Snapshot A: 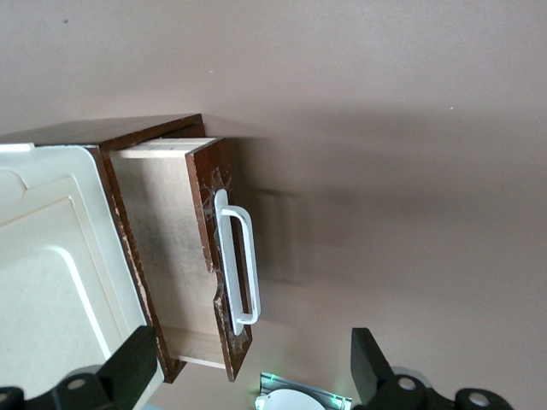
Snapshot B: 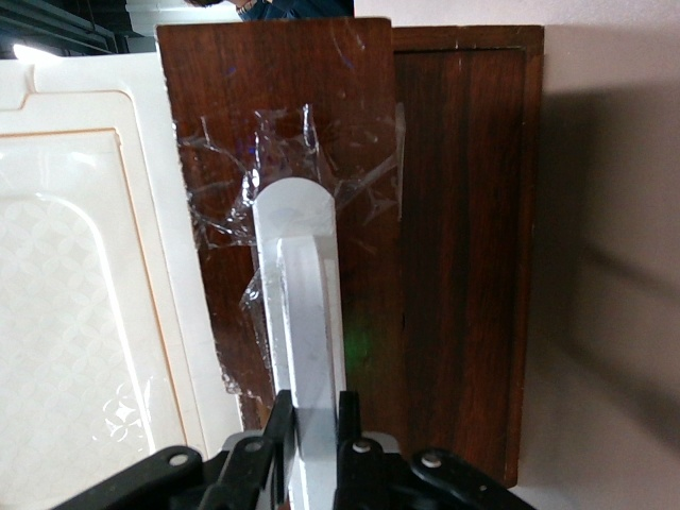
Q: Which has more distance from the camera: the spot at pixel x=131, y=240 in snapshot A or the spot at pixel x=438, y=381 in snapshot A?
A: I'd go with the spot at pixel x=438, y=381 in snapshot A.
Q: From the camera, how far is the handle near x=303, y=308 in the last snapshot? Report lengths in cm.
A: Its depth is about 13.3 centimeters.
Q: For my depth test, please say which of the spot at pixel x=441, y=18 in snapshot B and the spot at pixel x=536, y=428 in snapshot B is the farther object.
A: It would be the spot at pixel x=441, y=18 in snapshot B.
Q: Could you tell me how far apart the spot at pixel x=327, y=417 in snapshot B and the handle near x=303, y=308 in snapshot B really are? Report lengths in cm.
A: Close to 4.1 centimeters.
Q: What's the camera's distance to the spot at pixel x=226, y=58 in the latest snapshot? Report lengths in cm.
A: Maybe 13.9 centimeters.
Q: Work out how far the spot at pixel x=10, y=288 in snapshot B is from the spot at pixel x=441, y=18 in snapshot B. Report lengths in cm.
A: Looks like 38.5 centimeters.
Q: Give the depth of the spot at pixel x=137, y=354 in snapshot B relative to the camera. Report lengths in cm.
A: That's 26.2 centimeters.
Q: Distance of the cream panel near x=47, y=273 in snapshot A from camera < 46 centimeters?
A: yes
